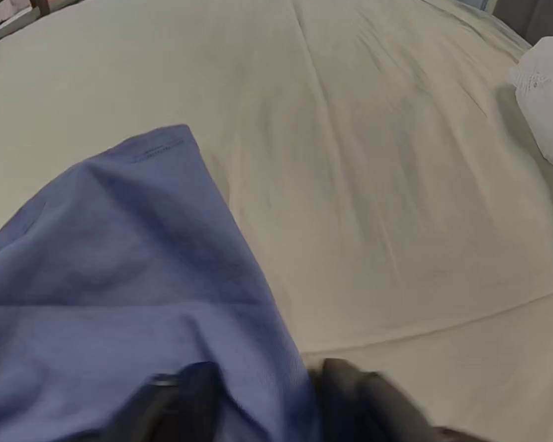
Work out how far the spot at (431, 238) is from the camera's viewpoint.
About 5.3 inches from the camera.
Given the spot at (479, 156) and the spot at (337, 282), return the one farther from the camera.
My answer is the spot at (479, 156).
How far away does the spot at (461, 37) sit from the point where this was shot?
Somewhere near 12.4 inches.
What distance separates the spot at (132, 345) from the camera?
Maybe 4.2 inches.
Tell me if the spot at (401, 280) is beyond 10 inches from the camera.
no
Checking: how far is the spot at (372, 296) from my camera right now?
I'd estimate 4.6 inches.
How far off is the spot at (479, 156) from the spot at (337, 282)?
About 6.0 inches, straight-line.
